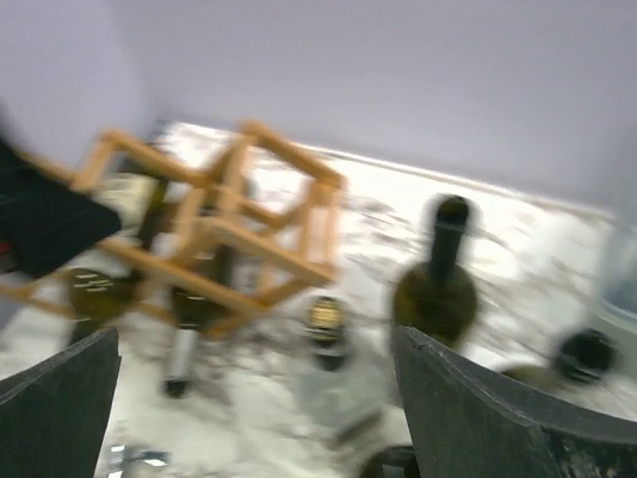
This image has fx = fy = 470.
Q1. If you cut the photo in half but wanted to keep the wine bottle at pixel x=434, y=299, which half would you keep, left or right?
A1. right

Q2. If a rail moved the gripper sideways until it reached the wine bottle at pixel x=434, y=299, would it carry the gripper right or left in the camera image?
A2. right

